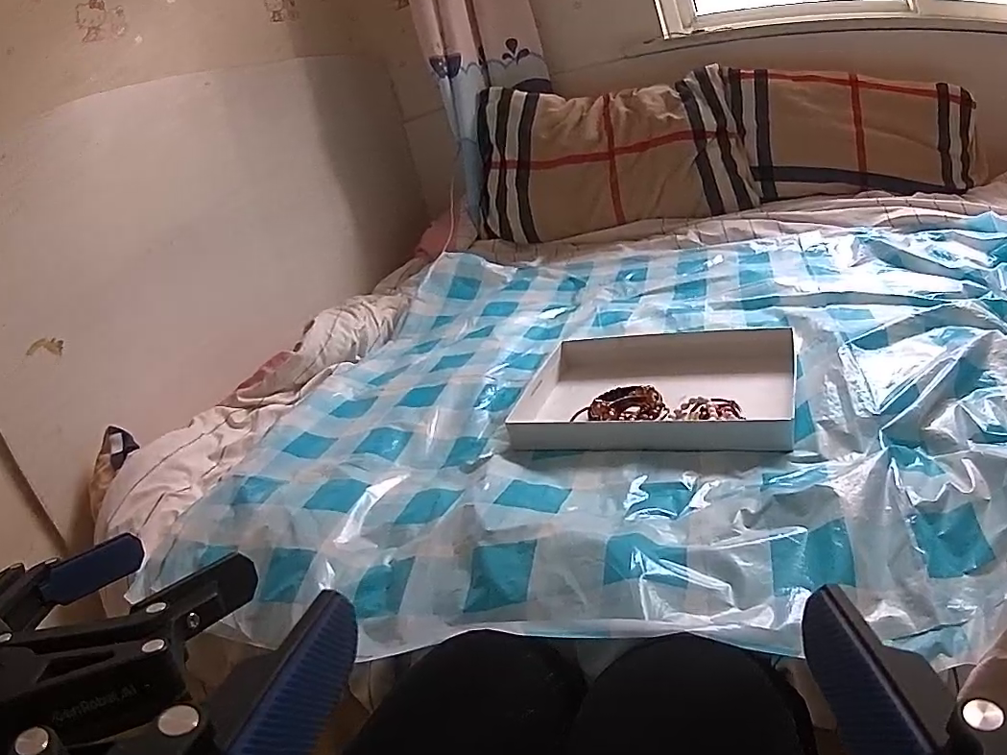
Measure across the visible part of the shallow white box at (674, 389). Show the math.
True size ≈ 30.0 cm
Edge pixels: (525, 389), (793, 389)
Apparent size = 793 − 525 = 268 px
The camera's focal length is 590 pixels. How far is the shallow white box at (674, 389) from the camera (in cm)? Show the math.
Distance from the camera = focal length × true size / apparent size = 590 × 30.0 / 268 = 66.0 cm
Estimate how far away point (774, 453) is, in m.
0.52
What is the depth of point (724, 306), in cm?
83.2
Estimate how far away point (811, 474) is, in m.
0.46
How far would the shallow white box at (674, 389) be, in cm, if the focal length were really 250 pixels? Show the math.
Distance from the camera = focal length × true size / apparent size = 250 × 30.0 / 268 = 28.0 cm
